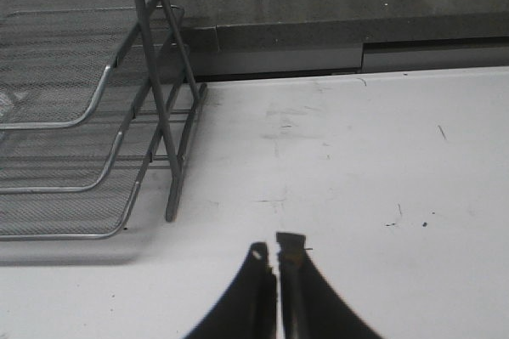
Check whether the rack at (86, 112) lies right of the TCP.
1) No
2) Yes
1
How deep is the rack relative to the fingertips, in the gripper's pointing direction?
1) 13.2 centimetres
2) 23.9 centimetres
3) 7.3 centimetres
2
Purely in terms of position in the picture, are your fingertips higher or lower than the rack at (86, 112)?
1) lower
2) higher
1
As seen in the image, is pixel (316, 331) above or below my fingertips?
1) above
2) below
2
